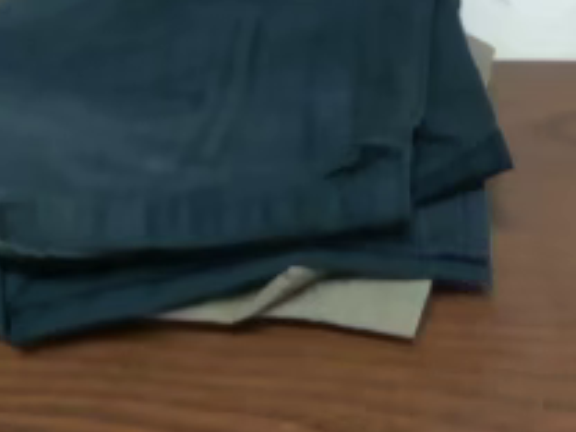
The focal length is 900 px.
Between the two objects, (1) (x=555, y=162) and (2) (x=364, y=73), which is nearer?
(2) (x=364, y=73)

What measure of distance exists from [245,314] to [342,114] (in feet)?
0.311

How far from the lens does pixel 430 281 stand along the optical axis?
362 mm

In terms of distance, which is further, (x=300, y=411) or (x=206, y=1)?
(x=206, y=1)

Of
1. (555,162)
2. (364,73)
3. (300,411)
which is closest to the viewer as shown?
(300,411)

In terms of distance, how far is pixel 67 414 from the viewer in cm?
34.9

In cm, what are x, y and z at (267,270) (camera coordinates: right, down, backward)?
(-0.7, 2.1, -35.6)

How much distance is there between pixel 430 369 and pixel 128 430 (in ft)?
0.376

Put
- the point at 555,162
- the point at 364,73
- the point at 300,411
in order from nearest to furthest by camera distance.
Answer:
the point at 300,411, the point at 364,73, the point at 555,162

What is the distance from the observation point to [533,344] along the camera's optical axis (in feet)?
1.166

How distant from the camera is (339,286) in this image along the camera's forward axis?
1.206 ft

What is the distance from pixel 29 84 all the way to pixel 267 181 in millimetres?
136

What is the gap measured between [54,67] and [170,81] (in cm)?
5.5

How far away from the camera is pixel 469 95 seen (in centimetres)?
41.8

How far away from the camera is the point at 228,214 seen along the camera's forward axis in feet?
1.146

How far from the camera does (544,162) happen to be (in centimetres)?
47.7

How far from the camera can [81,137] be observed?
390 millimetres

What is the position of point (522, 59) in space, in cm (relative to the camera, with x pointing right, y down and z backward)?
(15.9, -10.6, -59.4)

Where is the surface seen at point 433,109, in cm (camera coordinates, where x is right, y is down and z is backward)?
(6.6, -4.8, -39.9)

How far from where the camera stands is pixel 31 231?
34.7cm

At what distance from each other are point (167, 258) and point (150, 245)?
0.047 ft

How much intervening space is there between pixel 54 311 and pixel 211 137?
9.4 centimetres
